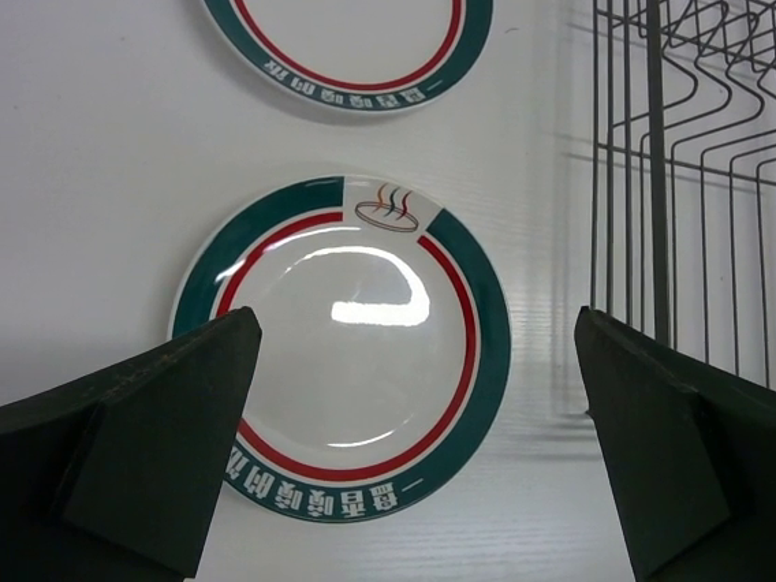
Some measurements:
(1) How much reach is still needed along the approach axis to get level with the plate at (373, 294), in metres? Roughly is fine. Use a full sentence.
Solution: Depth-wise, along the approach, the plate at (373, 294) lies in front of the fingers by 0.12 metres.
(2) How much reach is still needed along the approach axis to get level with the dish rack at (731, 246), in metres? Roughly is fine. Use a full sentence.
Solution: Depth-wise, along the approach, the dish rack at (731, 246) lies in front of the fingers by 0.21 metres.
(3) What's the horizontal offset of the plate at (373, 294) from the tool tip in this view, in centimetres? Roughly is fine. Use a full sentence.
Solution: Measured sideways from the fingers, the position of the plate at (373, 294) is 3 centimetres left.
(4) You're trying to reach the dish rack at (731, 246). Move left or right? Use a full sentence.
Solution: Aligning the TCP with the dish rack at (731, 246) requires a shift to the right.
